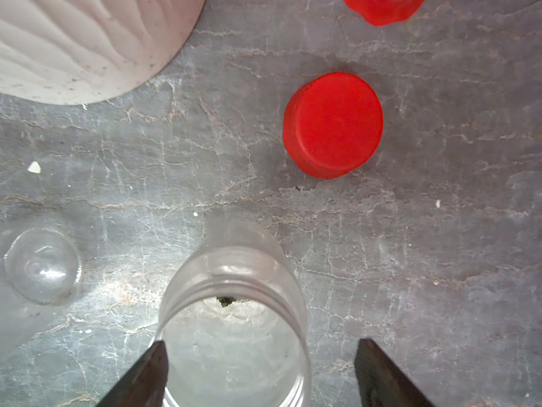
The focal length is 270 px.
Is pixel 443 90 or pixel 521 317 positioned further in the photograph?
pixel 521 317

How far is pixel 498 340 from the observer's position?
0.826 ft

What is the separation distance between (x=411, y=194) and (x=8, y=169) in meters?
0.32

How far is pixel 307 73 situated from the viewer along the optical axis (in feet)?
0.70

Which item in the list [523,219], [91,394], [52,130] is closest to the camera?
[52,130]

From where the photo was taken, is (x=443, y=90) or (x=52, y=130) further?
(x=443, y=90)

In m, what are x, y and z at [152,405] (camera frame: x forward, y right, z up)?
(0.082, -0.037, -0.059)

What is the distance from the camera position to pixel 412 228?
23.4 centimetres

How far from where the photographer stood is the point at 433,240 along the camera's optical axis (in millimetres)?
237

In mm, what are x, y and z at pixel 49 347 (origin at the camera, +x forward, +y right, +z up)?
(212, -182, -110)

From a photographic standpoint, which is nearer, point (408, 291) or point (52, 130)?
point (52, 130)

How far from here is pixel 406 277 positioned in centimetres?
23.8

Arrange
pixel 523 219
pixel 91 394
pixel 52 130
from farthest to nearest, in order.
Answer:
pixel 523 219, pixel 91 394, pixel 52 130

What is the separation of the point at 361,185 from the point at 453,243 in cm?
9.5

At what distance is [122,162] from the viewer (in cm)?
20.5

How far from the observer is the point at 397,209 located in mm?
231

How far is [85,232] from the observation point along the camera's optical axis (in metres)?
0.21

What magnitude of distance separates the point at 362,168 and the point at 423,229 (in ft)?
0.24

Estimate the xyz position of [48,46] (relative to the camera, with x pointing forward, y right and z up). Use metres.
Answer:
(0.114, -0.097, 0.064)

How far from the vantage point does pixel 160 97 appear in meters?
0.20

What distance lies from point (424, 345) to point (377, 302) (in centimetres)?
5.9

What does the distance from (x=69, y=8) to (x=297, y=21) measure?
0.16 metres

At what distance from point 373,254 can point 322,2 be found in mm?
192
